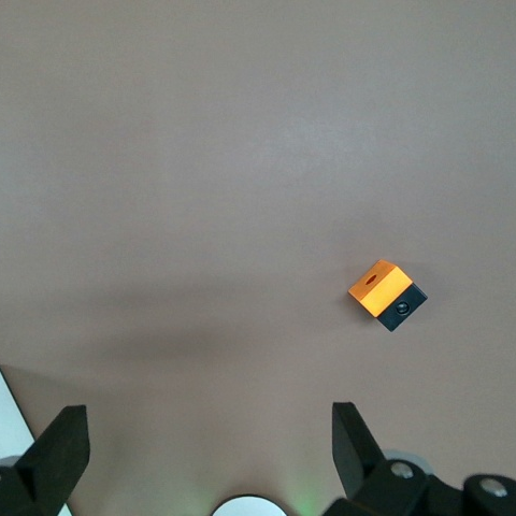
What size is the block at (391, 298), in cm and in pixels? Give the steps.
Real span ≈ 8.8 cm
Endpoints: (366, 273), (409, 315)
Apparent span = √((409 - 366)² + (315 - 273)²) = 60 px
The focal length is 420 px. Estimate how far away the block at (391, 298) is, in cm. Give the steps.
Distance from the camera = focal length · real span / apparent span = 420 · 8.8 / 60 = 61.6 cm
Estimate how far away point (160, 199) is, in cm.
64.4
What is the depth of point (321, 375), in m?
0.677
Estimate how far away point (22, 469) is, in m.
0.115
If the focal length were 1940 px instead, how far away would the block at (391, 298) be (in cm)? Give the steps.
Distance from the camera = focal length · real span / apparent span = 1940 · 8.8 / 60 = 284.5 cm
